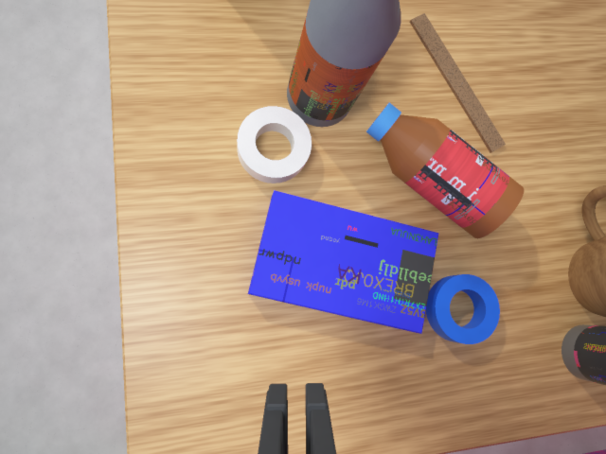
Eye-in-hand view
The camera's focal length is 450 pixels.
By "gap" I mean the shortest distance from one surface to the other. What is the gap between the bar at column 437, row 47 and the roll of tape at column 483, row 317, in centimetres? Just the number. 12
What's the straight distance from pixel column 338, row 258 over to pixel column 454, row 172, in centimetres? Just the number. 11
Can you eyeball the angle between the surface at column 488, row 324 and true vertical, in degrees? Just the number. 89
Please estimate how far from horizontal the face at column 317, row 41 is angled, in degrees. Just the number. 90
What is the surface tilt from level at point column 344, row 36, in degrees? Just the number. 64
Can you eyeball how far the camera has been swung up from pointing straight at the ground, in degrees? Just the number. 13
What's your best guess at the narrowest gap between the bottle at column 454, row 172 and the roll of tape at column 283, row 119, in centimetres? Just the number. 5
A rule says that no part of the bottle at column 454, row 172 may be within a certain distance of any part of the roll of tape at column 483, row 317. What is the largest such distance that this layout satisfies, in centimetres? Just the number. 3
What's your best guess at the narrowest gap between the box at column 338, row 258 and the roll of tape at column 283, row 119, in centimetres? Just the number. 1
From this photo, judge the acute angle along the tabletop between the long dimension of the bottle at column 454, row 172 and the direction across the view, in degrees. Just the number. 37
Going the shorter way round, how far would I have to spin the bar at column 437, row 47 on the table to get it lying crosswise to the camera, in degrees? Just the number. 60
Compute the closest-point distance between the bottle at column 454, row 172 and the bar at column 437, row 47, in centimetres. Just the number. 3
